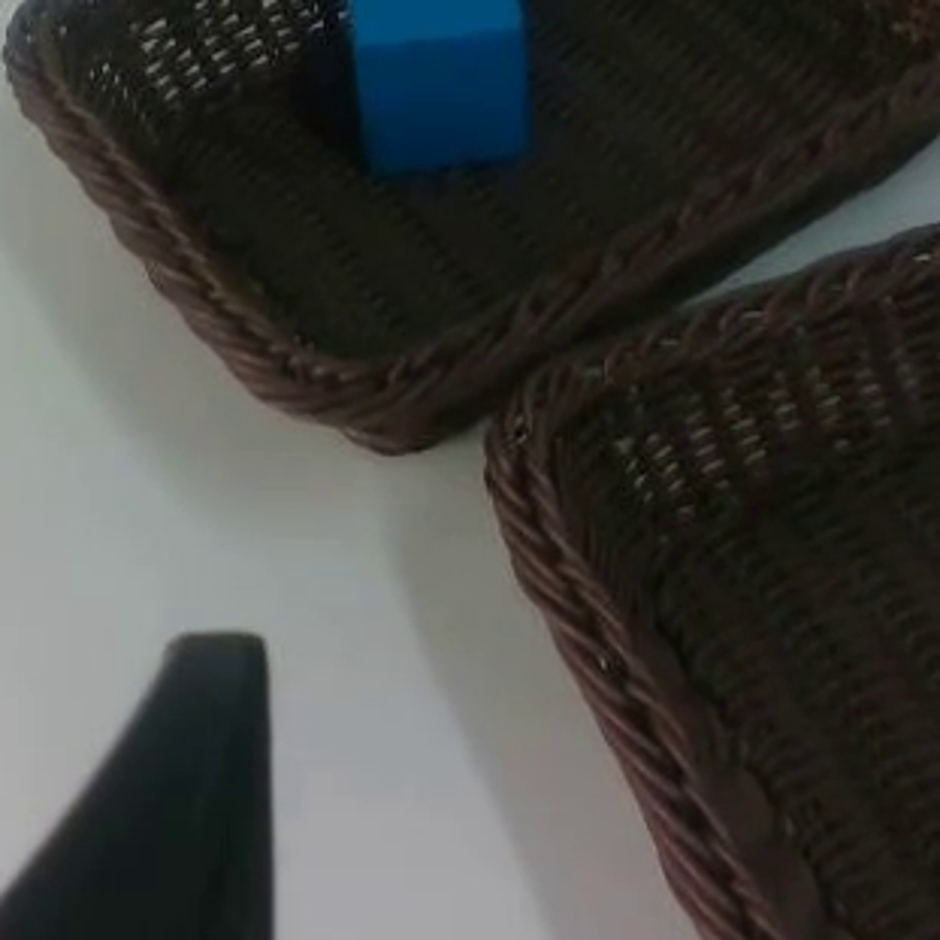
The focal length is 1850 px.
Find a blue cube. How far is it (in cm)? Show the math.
Position in the image: (433, 1)
Edges: (356, 62), (521, 43)
Apparent size = √((521 - 356)² + (62 - 43)²) = 166 px
Physical size ≈ 4.7 cm
Depth = focal length · physical size / apparent size = 1850 · 4.7 / 166 = 52.4 cm
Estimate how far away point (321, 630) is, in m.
0.48
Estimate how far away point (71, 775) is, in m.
0.46
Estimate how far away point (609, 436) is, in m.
0.46
